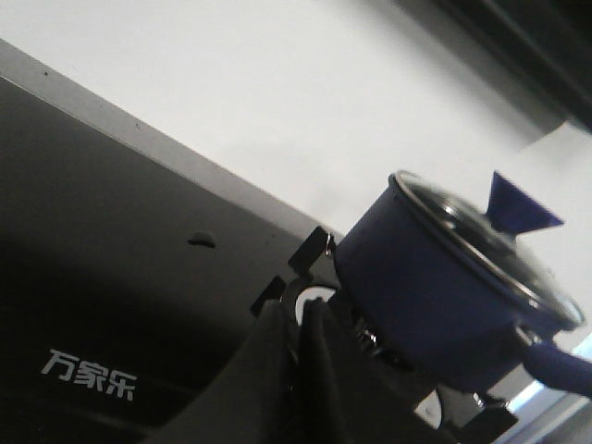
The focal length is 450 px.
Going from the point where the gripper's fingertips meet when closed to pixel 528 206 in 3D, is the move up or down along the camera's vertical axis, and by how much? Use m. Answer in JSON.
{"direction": "up", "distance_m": 0.031}

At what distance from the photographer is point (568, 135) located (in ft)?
2.029

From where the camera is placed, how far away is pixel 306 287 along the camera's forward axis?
443 millimetres

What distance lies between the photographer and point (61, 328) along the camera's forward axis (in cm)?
24.8

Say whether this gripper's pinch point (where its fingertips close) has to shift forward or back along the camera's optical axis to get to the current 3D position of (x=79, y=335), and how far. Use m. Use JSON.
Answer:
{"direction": "forward", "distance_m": 0.136}

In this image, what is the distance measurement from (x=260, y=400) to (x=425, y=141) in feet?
1.848

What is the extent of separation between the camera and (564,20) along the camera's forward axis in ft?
1.609

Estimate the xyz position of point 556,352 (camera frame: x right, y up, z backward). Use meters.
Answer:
(0.149, -0.086, -0.264)

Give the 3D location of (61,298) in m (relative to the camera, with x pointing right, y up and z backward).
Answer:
(-0.135, -0.054, -0.265)

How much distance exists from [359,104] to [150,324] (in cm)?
37.3

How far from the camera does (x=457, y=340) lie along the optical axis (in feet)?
0.954

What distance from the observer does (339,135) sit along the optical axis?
0.574 meters

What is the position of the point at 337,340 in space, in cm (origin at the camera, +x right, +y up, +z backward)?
(0.8, -2.7, -9.0)

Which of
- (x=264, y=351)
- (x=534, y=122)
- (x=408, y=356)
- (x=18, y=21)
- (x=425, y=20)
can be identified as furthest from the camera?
(x=534, y=122)

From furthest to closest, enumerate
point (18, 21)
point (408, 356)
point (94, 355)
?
1. point (18, 21)
2. point (408, 356)
3. point (94, 355)

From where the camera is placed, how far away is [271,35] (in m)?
0.505

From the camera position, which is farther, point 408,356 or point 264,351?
point 408,356

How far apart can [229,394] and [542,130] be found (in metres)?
0.648

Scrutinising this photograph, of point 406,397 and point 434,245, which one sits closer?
point 434,245

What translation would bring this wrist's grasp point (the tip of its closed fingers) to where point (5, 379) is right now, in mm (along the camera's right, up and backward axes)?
(-132, -47, -93)

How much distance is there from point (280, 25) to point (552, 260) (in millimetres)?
556

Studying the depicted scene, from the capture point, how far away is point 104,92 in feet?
1.673

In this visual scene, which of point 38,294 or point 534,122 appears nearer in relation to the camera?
point 38,294

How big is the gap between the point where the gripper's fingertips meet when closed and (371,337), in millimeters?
220

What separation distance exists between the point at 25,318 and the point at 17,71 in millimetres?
301

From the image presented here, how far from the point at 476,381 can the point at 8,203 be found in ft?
1.070

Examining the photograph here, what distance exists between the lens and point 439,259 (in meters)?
0.289
